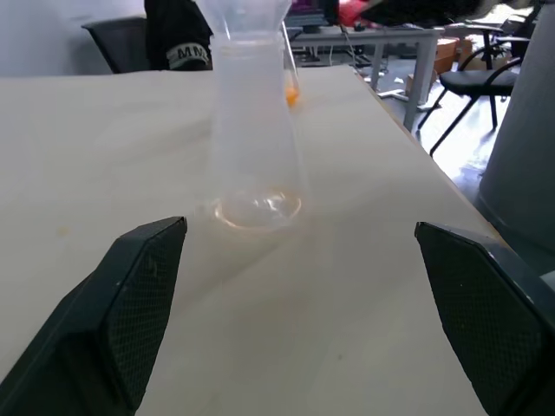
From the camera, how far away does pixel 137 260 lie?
0.068 metres

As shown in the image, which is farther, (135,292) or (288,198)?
(288,198)

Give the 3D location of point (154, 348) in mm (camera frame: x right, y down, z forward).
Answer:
(-27, 31, 75)

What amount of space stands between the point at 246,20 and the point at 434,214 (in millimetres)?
195

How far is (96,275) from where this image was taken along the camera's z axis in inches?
2.57

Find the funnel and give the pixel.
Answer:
(242, 15)

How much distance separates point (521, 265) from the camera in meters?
0.068

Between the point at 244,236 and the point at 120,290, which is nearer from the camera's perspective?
the point at 120,290

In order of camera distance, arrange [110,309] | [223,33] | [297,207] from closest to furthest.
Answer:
[110,309] → [223,33] → [297,207]

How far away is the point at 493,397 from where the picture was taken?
68 millimetres

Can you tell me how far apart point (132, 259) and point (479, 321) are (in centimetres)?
7.3

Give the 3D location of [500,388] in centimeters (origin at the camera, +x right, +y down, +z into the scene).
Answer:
(4.3, 3.5, 6.6)

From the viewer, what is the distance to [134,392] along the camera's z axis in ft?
0.217

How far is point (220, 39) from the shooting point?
194 mm

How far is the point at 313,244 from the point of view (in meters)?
0.237

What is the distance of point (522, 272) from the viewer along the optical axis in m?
0.066

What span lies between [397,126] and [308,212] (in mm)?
236

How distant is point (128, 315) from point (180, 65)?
983mm
